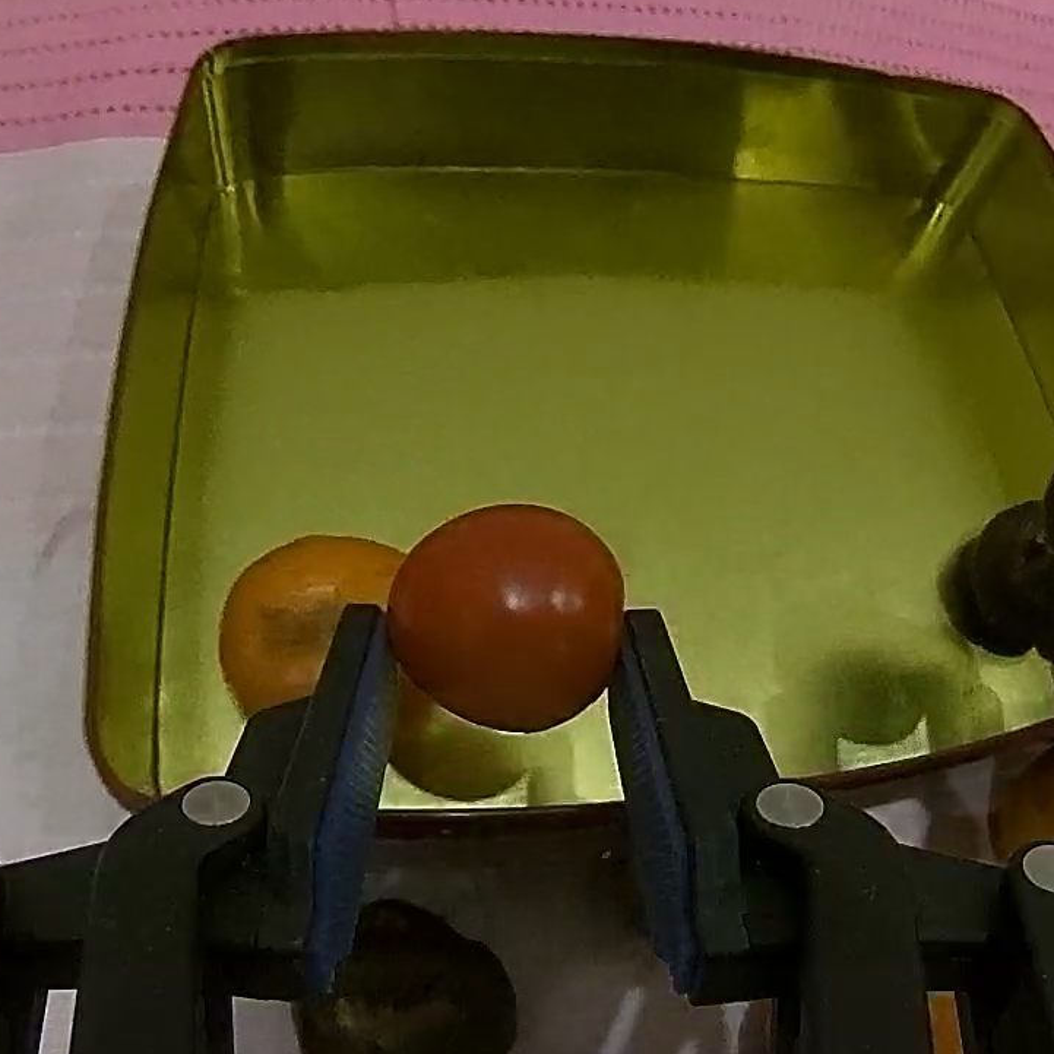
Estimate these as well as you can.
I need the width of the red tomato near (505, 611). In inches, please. 1.2 in
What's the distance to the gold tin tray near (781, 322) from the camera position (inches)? 9.1 in
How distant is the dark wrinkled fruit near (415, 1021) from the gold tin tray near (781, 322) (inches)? 7.4 in
